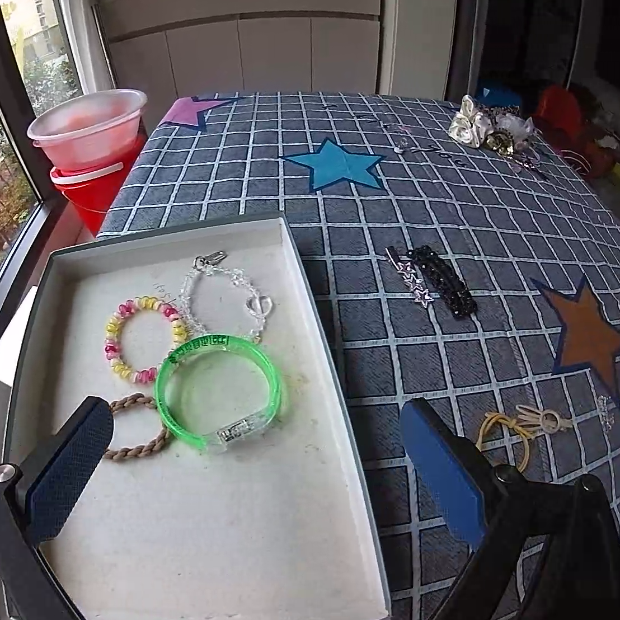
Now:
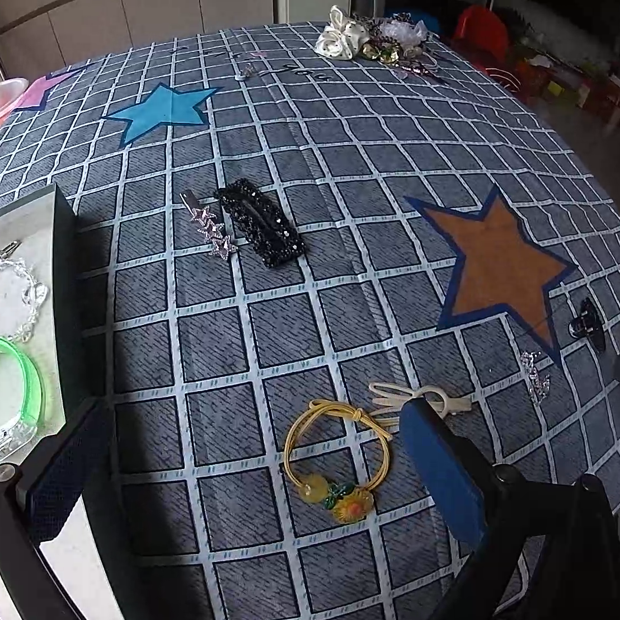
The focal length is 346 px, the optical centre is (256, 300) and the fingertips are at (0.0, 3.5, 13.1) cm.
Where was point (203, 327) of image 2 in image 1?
[415, 354]
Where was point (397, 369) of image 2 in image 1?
[531, 397]
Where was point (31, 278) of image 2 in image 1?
[253, 289]
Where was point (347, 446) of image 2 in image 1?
[504, 445]
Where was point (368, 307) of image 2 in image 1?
[514, 354]
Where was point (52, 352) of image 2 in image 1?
[290, 357]
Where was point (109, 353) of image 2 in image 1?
[341, 366]
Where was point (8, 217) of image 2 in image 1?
[225, 229]
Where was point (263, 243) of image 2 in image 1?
[451, 299]
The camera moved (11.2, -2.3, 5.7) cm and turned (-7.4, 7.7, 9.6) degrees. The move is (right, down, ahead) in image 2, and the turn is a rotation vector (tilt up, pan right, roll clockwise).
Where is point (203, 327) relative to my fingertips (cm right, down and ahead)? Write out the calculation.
In image 1: (415, 354)
Lens distortion: too large to triangulate
Depth by eye ≈ 18.3 cm
Right of the camera = (x - centre x) · depth / focal length = (203 - 256) · 18.3 / 346 = -2.8 cm
Down from the camera = (y - centre y) · depth / focal length = (327 - 300) · 18.3 / 346 = 1.4 cm
Offset = (right, down, depth) - fingertips = (-2.8, 1.4, 18.3) - (0.0, 3.5, 13.1) = (-2.8, -2.1, 5.2) cm
If I closed now, would that point be between the fingertips? no
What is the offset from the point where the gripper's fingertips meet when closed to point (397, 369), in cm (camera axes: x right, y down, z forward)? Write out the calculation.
In image 1: (531, 397)
Lens distortion: too large to triangulate
Depth by eye ≈ 16.5 cm
Right of the camera ≈ 7.2 cm
Down from the camera ≈ 3.5 cm
Offset = (right, down, depth) - fingertips = (7.2, 3.5, 16.5) - (0.0, 3.5, 13.1) = (7.2, 0.0, 3.4) cm
If I closed now, would that point be between the fingertips? no
